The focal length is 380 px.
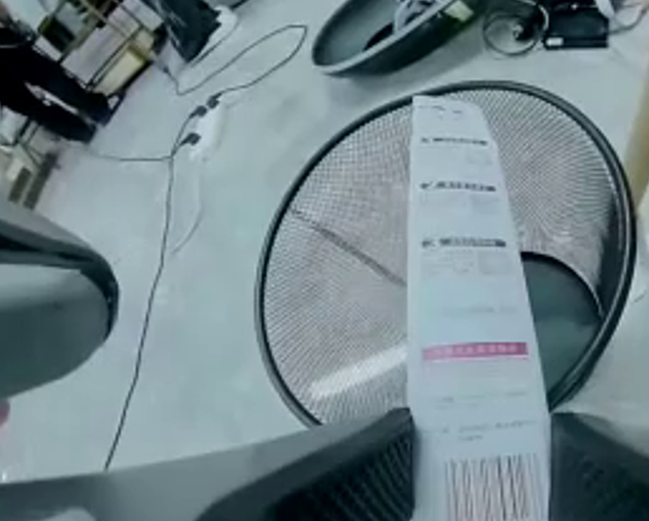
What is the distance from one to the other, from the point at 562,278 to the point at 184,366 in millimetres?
705

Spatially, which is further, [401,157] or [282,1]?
[282,1]

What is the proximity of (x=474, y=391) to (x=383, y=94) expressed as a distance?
0.734 metres

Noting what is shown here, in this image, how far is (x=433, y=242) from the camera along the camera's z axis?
0.123 m

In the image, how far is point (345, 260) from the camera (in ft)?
1.081

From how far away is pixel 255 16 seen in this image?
155.1cm

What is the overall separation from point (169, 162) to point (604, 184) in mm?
1324

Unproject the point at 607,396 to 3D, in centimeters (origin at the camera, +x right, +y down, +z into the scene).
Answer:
(27.2, 14.9, 30.3)

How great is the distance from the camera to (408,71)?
716 mm

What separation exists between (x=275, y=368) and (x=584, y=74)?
588 millimetres

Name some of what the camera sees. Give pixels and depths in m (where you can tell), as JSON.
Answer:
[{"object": "long white printed strip", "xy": [451, 275], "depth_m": 0.117}, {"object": "long white printed carton", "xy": [464, 330], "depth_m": 0.109}, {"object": "wire-mesh trash bin", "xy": [345, 255]}]

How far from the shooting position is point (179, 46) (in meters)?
1.823

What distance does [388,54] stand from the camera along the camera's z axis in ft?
2.170

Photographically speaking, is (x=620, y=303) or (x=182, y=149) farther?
(x=182, y=149)

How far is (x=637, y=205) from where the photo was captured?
31.0 cm

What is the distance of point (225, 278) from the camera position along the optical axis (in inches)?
31.51

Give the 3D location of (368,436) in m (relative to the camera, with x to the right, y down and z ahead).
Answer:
(0.008, 0.041, 0.087)

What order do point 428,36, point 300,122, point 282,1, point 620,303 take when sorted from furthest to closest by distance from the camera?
point 282,1, point 300,122, point 428,36, point 620,303
